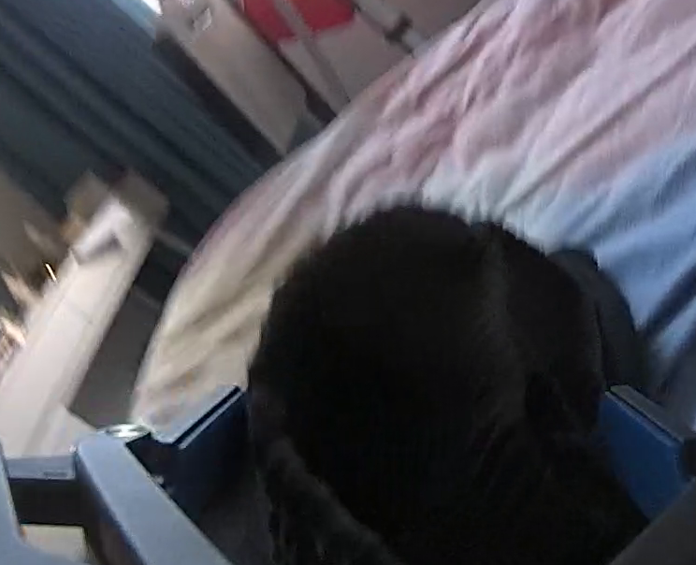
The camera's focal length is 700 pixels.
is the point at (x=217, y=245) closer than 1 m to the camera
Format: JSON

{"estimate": true}

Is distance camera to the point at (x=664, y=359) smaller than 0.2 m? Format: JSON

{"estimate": false}

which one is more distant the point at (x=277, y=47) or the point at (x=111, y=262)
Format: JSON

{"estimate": "point at (x=111, y=262)"}

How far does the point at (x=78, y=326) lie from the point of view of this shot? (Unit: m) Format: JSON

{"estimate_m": 1.64}

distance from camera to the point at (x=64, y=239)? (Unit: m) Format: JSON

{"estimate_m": 1.97}

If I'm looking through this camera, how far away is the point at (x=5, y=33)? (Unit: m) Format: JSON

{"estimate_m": 1.89}

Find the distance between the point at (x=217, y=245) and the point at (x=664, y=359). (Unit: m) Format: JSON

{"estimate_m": 0.62}

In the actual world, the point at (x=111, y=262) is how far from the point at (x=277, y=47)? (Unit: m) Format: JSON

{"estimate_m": 0.76}

